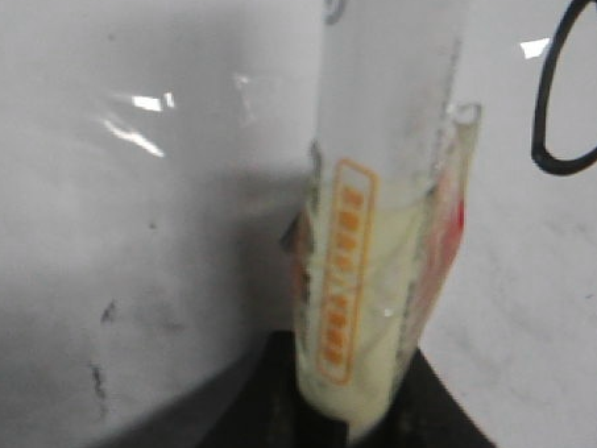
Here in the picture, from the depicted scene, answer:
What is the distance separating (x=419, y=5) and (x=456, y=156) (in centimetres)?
3.2

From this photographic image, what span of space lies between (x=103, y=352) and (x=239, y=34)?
0.194ft

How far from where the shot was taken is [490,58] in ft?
0.433

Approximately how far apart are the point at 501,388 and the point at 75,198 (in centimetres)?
11.0

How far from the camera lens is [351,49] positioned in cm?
11.7

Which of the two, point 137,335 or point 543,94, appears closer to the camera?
point 137,335

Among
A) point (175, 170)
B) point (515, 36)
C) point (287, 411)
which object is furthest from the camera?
point (515, 36)

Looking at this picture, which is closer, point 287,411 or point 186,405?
point 287,411

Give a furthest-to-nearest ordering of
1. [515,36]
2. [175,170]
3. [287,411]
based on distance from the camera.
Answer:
1. [515,36]
2. [175,170]
3. [287,411]

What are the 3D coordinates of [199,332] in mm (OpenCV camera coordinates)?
(-18, 20, 122)

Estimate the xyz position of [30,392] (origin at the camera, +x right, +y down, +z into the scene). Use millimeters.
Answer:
(-44, 28, 113)

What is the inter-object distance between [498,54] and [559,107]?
0.022 meters

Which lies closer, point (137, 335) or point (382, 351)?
point (382, 351)

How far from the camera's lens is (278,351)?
10.5 centimetres

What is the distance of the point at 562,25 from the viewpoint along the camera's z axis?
5.40 inches

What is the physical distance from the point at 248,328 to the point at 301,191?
28mm

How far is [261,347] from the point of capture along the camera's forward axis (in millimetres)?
128

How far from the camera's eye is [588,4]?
139mm

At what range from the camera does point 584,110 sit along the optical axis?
0.146 meters

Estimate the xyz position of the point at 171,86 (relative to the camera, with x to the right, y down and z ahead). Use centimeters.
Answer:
(-2.1, -2.3, 10.8)

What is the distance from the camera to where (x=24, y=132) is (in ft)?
0.332

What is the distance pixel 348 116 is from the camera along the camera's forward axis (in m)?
0.119

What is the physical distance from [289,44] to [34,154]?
0.148 feet
